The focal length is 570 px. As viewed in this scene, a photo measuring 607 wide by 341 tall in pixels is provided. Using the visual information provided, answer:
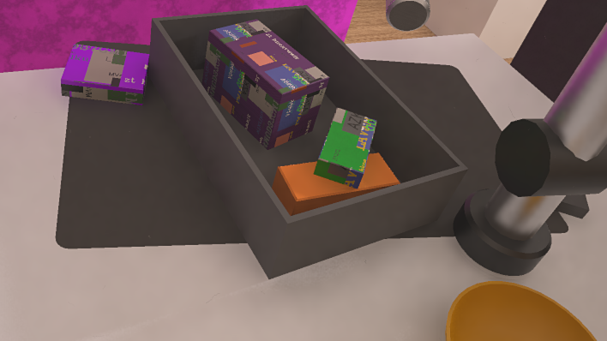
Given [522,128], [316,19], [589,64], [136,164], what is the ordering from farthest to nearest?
[316,19] > [136,164] > [522,128] > [589,64]

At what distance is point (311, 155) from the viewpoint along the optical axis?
61.0 centimetres

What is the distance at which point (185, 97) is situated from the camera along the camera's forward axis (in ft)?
1.842

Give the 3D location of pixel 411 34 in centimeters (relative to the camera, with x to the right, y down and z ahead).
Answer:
(44.7, -56.6, 236.2)

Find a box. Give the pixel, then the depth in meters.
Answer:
(346, 148), 0.541 meters

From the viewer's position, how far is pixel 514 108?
78.3 centimetres

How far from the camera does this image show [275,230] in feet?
1.494

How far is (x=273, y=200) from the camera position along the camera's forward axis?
449mm

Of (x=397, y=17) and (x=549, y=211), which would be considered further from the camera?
(x=397, y=17)

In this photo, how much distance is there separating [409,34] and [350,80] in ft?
5.947

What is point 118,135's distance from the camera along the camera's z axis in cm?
56.6

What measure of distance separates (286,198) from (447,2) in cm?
201.6

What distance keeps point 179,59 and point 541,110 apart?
512 millimetres

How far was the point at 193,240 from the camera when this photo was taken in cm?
49.6

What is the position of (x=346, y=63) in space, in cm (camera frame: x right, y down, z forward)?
(4.9, -12.2, 64.8)

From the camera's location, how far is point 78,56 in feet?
1.986

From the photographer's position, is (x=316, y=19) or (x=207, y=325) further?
(x=316, y=19)

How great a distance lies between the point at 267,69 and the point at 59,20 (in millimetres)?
524
